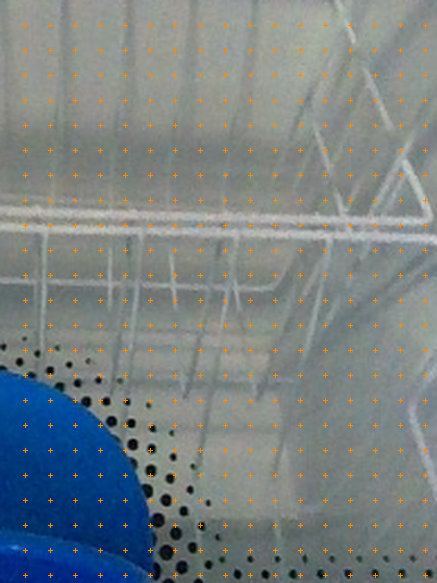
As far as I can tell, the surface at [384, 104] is 481 mm from the camera.
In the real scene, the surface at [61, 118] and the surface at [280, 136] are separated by 148 mm, point to point.
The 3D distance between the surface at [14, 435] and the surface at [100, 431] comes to 11 mm.
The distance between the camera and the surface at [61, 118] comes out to 582 mm.
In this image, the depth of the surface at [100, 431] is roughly 122 mm.
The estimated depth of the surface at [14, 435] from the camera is 117 mm.
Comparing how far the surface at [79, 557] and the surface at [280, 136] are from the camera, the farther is the surface at [280, 136].
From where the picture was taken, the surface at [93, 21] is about 547 mm away.
